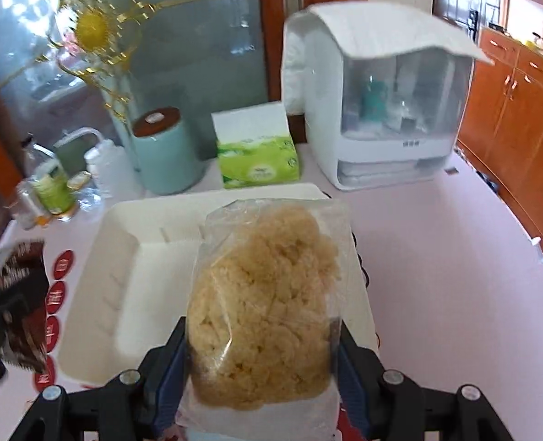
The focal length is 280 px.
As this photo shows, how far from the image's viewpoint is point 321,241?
92mm

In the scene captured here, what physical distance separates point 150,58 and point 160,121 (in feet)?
0.445

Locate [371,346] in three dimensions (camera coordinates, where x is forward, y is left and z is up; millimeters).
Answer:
(207, -86, -103)

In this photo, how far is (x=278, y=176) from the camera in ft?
1.516

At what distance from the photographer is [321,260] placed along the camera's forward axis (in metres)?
0.090

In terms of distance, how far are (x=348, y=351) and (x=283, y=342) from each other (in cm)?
2.1

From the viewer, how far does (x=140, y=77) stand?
0.434 metres

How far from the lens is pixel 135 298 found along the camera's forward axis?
0.344 m

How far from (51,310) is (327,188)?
0.511 metres

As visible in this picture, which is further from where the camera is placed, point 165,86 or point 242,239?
point 165,86

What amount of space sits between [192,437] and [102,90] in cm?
56.8

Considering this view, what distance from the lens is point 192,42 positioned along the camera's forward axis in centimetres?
41.5

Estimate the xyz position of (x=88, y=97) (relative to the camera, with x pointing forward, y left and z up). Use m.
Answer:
(0.421, 0.347, 0.250)

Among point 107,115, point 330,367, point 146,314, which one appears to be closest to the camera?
point 330,367

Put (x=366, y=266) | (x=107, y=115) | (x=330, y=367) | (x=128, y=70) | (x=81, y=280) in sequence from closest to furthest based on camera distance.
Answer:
(x=330, y=367)
(x=81, y=280)
(x=366, y=266)
(x=128, y=70)
(x=107, y=115)

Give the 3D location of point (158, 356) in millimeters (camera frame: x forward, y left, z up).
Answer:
(70, 33, -39)

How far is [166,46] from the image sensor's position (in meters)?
0.407

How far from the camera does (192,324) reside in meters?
0.089

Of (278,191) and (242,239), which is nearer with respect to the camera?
(242,239)

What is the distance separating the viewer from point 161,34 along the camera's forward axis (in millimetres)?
388

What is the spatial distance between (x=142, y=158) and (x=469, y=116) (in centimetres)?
215.9

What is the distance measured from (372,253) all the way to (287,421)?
1.037ft

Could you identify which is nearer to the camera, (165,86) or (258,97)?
(165,86)
